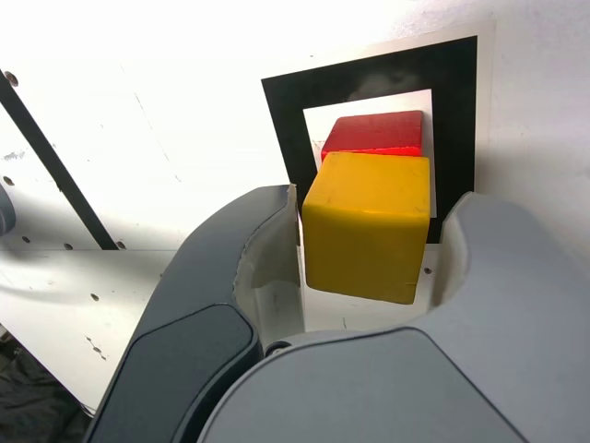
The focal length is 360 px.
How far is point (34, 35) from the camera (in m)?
0.20
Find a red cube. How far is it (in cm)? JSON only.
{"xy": [376, 134], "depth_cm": 15.4}
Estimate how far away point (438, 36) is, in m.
0.15
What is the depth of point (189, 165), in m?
0.23
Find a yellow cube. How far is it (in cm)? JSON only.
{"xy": [367, 226], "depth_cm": 11.5}
